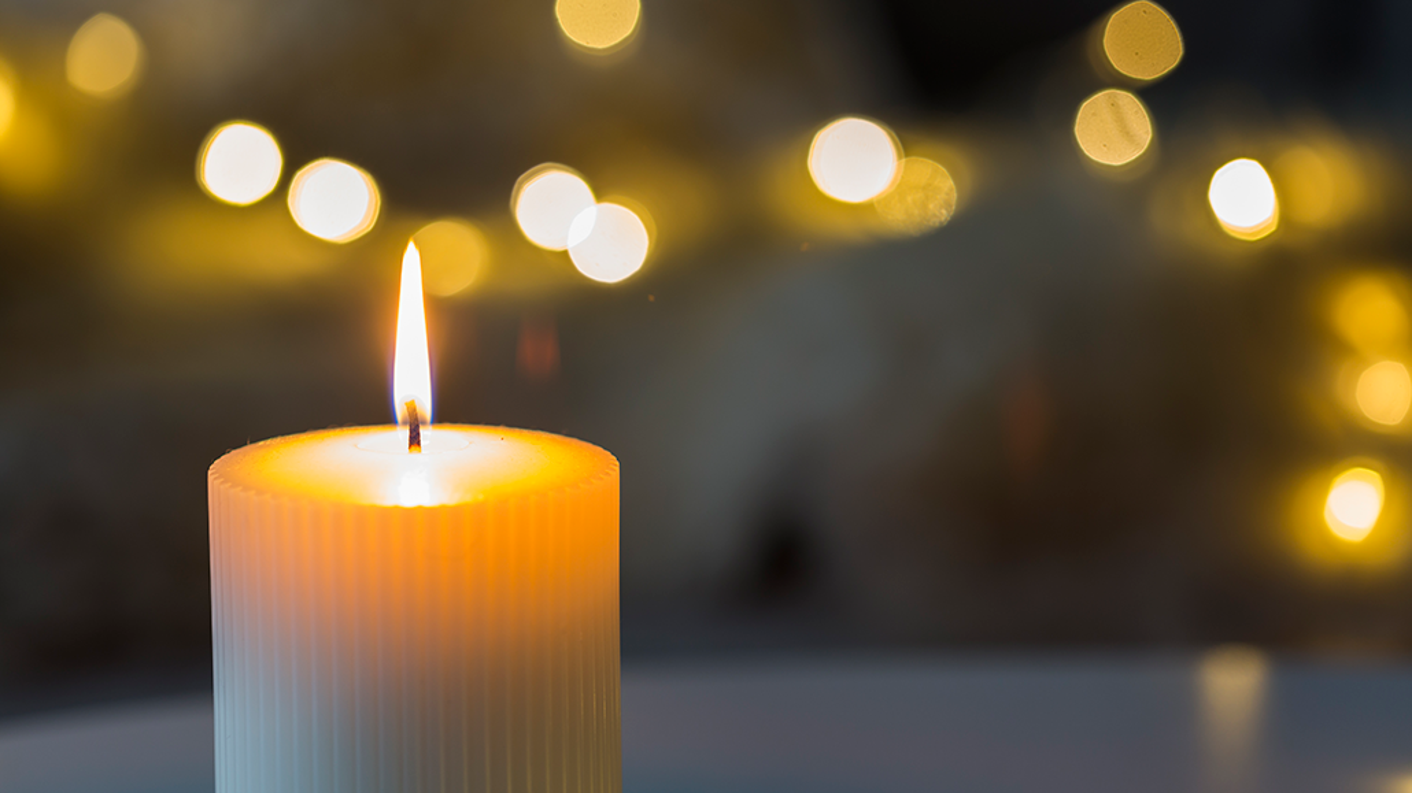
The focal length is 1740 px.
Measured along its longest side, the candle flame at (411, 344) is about 3.3 centimeters.
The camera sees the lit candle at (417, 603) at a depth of 28.1 centimeters.
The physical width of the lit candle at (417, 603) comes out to 6.8 centimeters.
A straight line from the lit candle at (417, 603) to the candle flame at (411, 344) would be 5.5 centimeters long.
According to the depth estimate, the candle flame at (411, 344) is 31.6 centimeters from the camera.
